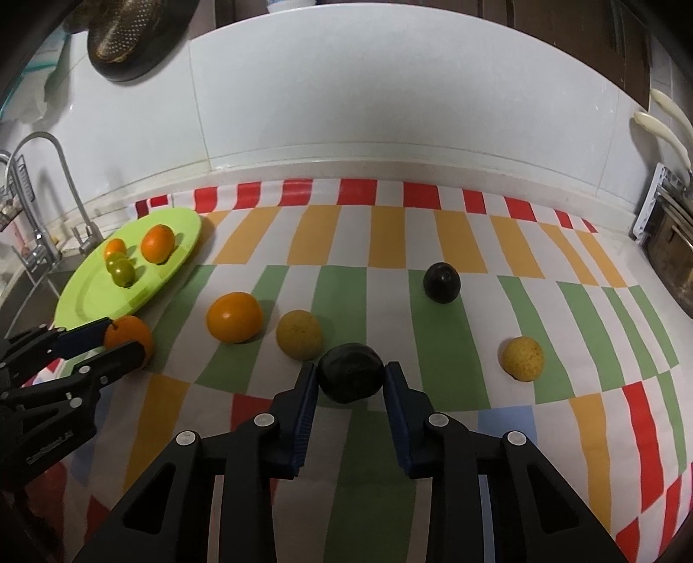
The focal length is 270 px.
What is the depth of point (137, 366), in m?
0.123
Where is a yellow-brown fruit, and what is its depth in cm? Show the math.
Pixel: (300, 334)
Edge pixels: (276, 339), (322, 332)
Apparent size = √((322 - 276)² + (339 - 332)²) = 47 px
True size ≈ 2.7 cm
Distance = focal length × true size / apparent size = 270 × 2.7 / 47 = 15.5 cm
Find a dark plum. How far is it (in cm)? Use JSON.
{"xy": [441, 283], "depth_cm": 17.2}
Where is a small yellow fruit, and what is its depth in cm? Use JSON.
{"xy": [522, 359], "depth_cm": 12.6}
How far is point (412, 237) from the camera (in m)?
0.239
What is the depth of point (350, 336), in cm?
16.6
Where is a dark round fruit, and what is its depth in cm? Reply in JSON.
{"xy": [350, 371], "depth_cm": 10.9}
